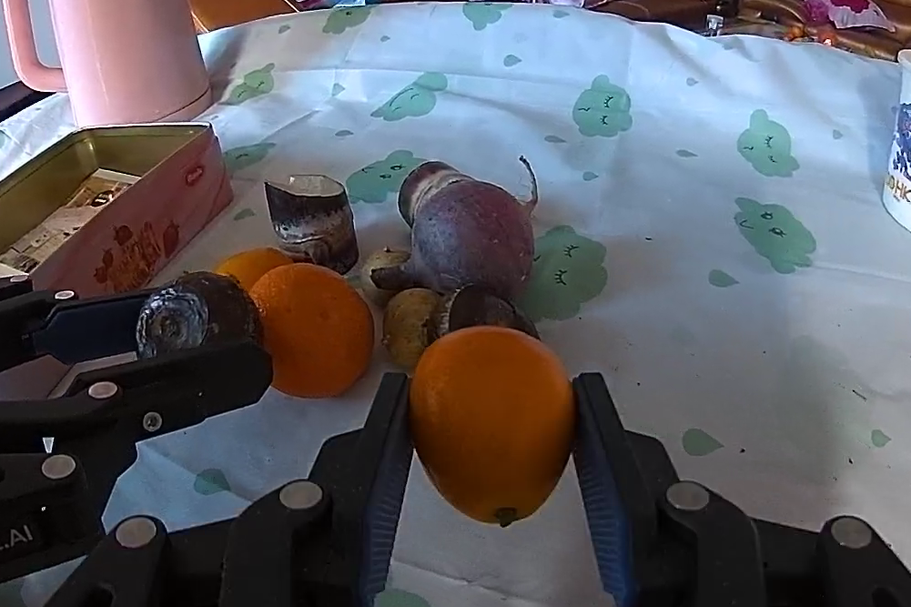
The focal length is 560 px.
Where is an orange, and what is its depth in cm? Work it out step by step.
Pixel: (489, 391)
Opposite edges: (410, 425), (573, 425)
Size in the image = 573 − 410 = 163 px
Real size ≈ 3.1 cm
Distance from the camera = focal length × real size / size in the image = 560 × 3.1 / 163 = 10.7 cm
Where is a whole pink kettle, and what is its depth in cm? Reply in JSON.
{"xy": [129, 55], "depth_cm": 38.1}
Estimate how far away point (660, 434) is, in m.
0.169
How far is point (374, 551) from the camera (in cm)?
7.5
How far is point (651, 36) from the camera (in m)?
0.399
